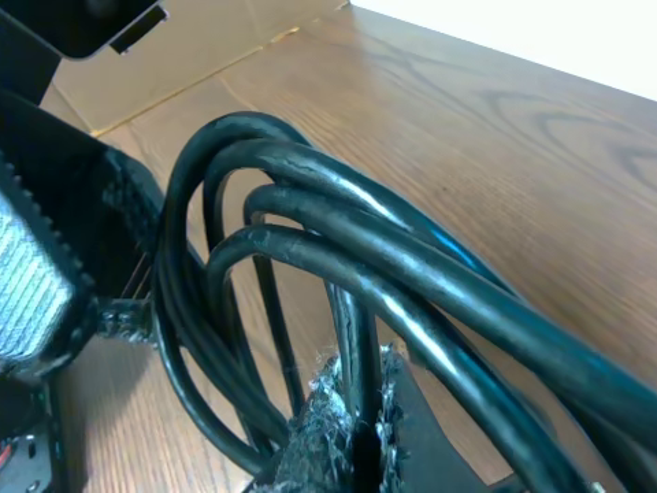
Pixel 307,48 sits 881 mm from the camera.
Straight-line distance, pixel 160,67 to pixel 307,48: 287 mm.
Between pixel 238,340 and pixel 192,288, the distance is 21 mm.
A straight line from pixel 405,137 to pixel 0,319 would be 565 mm long.
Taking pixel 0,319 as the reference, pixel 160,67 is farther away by 796 mm.
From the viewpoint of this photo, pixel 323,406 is 74 mm away.
